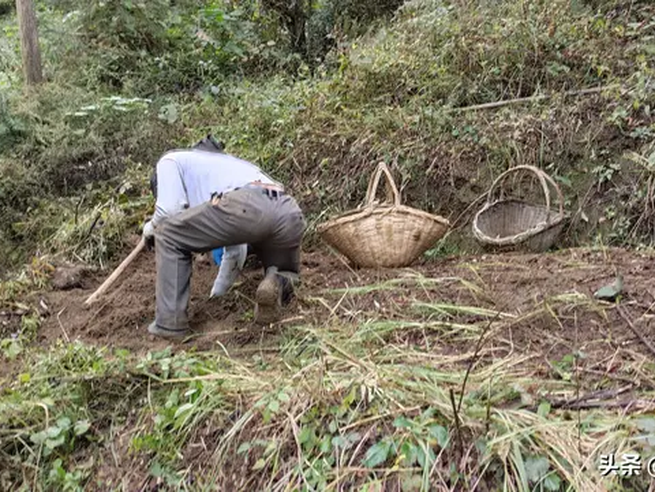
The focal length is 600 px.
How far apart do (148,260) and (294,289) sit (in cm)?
142

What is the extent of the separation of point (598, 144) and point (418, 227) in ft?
5.51

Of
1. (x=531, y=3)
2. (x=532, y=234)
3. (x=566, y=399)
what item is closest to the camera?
(x=566, y=399)

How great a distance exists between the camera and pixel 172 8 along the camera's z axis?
7451 millimetres

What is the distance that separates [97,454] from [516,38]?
14.8 feet

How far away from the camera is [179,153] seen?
10.3 ft

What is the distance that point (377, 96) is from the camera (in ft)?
17.7

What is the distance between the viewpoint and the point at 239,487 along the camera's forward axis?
80.7 inches

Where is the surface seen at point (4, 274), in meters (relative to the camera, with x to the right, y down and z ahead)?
(-2.66, 0.23, 5.11)

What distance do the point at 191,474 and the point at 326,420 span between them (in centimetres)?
53

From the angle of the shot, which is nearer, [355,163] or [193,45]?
[355,163]

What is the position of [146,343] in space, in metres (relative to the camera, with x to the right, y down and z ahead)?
(-0.91, 0.49, 3.07)

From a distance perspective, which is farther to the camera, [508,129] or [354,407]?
[508,129]

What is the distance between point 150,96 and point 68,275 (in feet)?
10.7

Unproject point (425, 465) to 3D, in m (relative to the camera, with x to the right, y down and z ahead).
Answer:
(0.30, 0.67, 1.81)

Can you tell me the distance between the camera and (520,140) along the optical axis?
14.5ft

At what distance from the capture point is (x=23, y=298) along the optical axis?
3826 mm

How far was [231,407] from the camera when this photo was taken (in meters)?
2.34

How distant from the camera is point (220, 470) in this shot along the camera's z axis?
6.93ft

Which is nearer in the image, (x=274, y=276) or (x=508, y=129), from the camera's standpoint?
(x=274, y=276)

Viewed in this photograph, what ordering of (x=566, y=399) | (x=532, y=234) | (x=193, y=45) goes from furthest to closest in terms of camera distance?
(x=193, y=45) > (x=532, y=234) > (x=566, y=399)

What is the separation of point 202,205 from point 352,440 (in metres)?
1.47

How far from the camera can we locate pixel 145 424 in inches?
94.8
